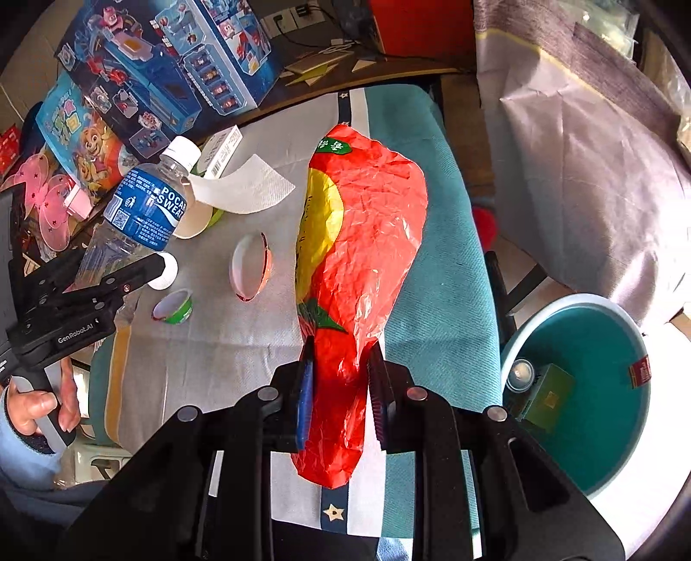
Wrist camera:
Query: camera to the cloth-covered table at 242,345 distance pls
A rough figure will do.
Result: The camera is 23 cm from the cloth-covered table at 242,345.
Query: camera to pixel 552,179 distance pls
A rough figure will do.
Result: The camera is 25 cm from pixel 552,179.
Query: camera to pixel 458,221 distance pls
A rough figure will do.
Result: The camera is 22 cm from pixel 458,221.
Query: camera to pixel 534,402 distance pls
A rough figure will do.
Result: The camera is 28 cm from pixel 534,402.
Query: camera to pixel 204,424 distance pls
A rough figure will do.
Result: The camera is 6 cm from pixel 204,424.
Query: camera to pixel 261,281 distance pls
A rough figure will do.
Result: The camera is 23 cm from pixel 261,281.
